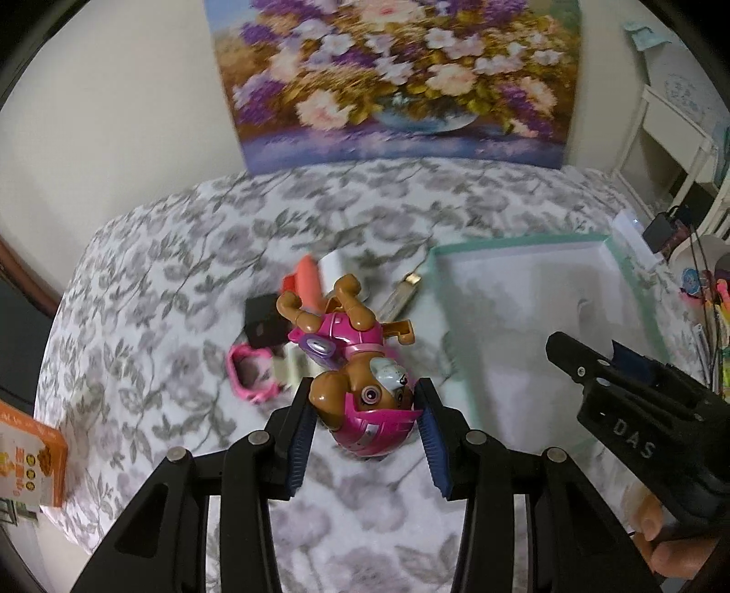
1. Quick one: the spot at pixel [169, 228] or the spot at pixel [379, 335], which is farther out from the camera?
spot at pixel [169, 228]
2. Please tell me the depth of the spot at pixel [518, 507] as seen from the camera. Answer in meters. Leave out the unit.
0.177
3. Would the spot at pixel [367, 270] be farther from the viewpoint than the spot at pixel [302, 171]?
no
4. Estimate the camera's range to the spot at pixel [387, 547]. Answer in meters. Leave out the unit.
0.176
